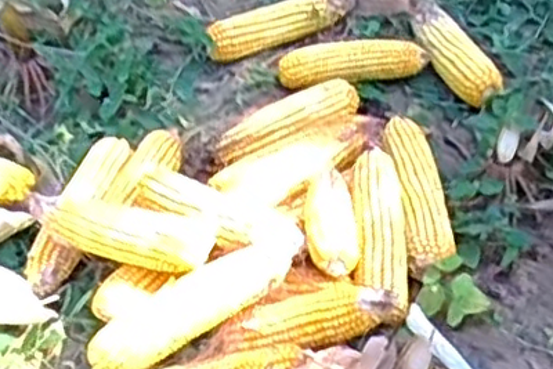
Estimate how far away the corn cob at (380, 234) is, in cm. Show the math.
Endpoints: (386, 152), (392, 320)
True span ≈ 16.8 cm
Apparent span = √((392 − 386)² + (320 − 152)²) = 168 px
Focal length ≈ 810 px
Distance from the camera = focal length × true span / apparent span = 810 × 16.8 / 168 = 81.0 cm
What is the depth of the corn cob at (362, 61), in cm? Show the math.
Endpoints: (277, 71), (428, 55)
True span ≈ 18.9 cm
Apparent span = √((428 − 277)² + (71 − 55)²) = 152 px
Distance from the camera = focal length × true span / apparent span = 810 × 18.9 / 152 = 100.7 cm
